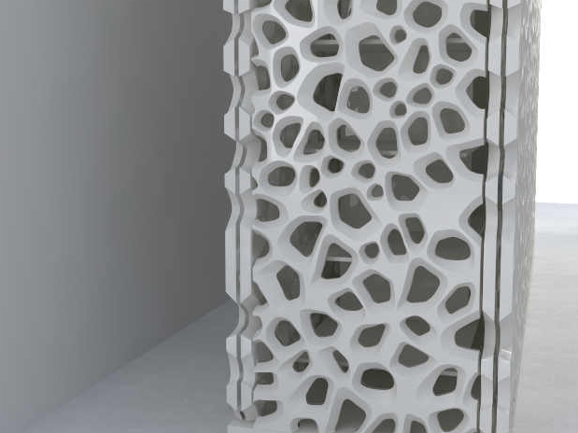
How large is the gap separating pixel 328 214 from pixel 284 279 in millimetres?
725

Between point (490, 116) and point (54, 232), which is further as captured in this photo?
point (54, 232)

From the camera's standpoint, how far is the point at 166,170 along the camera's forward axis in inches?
213

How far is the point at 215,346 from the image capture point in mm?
5361

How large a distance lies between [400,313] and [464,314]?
27 centimetres

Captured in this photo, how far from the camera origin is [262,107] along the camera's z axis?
11.7 feet

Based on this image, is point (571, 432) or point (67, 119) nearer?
point (571, 432)

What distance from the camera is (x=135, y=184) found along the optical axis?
5.02m

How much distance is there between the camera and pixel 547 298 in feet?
21.4

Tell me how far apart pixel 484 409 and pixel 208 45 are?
3.49 meters

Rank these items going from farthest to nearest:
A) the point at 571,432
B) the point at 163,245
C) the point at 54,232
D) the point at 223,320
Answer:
the point at 223,320, the point at 163,245, the point at 54,232, the point at 571,432

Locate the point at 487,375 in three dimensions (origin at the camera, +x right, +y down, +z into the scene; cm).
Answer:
(83, 66, 344)

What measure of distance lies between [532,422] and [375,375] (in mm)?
856

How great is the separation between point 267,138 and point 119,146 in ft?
4.96

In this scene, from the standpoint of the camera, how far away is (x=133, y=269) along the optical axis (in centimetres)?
505

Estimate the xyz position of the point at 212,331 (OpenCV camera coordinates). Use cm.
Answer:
(-52, 78, 569)

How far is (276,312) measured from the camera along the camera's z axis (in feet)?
12.1

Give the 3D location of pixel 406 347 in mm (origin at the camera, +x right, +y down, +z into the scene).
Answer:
(566, 630, 3985)

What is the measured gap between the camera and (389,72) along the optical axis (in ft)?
11.1

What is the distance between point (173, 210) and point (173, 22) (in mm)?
1226

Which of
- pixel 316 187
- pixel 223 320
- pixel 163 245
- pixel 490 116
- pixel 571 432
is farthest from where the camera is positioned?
pixel 223 320

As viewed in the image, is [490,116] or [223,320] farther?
[223,320]

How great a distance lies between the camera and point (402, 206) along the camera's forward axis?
347 centimetres
